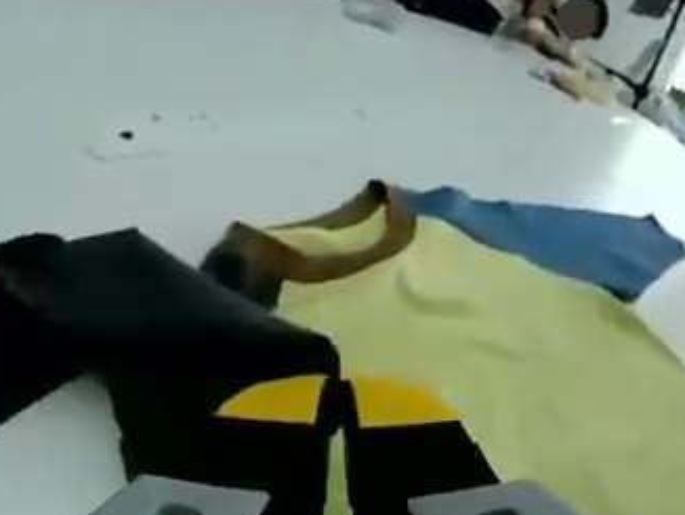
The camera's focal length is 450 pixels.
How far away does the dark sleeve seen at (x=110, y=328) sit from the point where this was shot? 13.0 centimeters
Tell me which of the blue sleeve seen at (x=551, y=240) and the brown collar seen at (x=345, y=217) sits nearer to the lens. the brown collar
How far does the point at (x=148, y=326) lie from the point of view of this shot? 13.3 centimeters
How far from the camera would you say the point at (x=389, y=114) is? 44.9 centimeters
